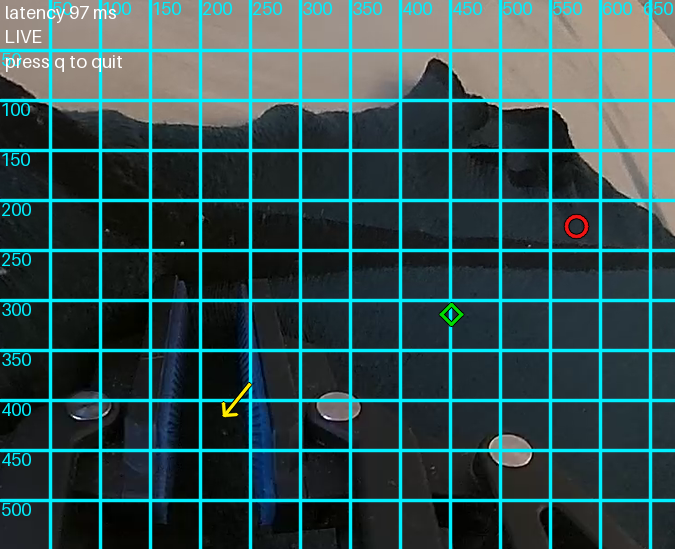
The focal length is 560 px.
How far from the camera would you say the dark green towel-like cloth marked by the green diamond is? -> 18.6 cm
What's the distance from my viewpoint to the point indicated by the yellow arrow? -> 12.1 cm
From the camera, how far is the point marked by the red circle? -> 27.3 cm
